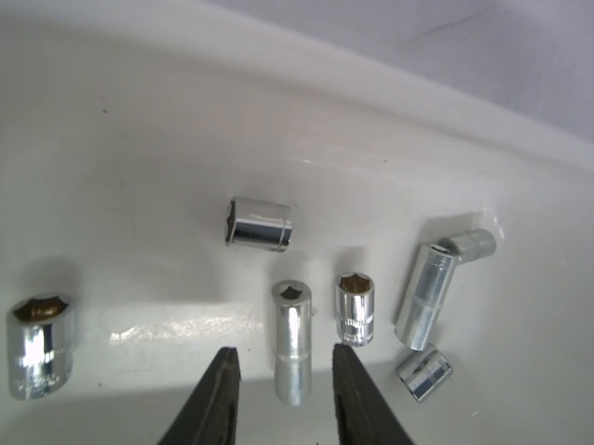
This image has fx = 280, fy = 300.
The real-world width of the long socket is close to 0.6 inches.
